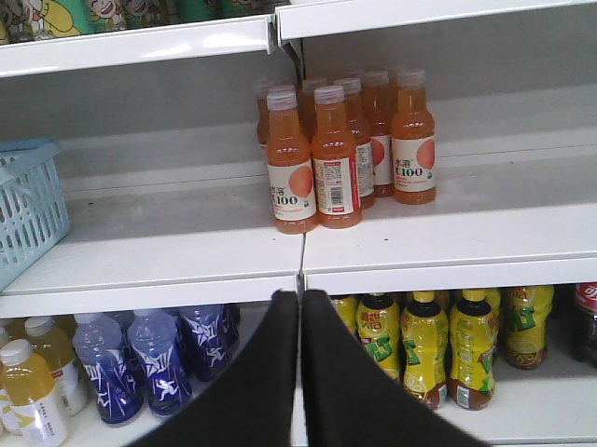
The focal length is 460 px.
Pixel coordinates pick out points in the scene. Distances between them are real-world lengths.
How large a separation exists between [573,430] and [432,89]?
1.868ft

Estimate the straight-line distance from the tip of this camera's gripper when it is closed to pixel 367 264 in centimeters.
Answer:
46.0

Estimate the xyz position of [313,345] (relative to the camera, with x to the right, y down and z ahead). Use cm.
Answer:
(0.3, 2.6, 9.0)

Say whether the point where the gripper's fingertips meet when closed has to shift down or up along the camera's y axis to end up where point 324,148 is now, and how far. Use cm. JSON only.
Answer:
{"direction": "up", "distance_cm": 11.4}

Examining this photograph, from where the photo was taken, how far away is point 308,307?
105mm

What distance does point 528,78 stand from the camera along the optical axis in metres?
0.794

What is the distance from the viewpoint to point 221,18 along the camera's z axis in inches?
28.12

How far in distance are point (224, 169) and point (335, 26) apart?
1.595 feet

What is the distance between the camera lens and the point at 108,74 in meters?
0.838

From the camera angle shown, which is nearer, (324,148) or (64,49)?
(64,49)

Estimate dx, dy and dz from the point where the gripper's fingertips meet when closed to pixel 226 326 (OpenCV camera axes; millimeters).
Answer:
(-131, 185, 736)

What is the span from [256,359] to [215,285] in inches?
20.06

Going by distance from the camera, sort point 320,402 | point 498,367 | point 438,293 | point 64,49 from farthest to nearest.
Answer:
point 498,367, point 438,293, point 64,49, point 320,402

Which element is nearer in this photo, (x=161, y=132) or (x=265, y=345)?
(x=265, y=345)

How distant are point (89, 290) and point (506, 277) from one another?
513 mm

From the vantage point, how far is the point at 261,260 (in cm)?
61.0

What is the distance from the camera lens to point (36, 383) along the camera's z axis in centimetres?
69.2

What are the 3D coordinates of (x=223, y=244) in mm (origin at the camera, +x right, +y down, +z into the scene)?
(-106, 50, 666)

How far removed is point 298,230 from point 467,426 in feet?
1.250

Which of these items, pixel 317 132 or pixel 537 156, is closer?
pixel 317 132

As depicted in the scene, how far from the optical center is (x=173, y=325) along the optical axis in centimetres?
73.3

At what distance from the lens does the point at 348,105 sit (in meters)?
0.649

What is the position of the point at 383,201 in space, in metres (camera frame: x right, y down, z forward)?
(0.137, -0.013, 0.736)

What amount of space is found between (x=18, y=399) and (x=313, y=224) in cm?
50.3

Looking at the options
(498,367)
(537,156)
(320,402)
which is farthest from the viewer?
(537,156)

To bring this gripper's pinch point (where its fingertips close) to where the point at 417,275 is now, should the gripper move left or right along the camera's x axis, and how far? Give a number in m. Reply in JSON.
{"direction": "right", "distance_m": 0.143}

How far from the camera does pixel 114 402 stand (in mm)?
749
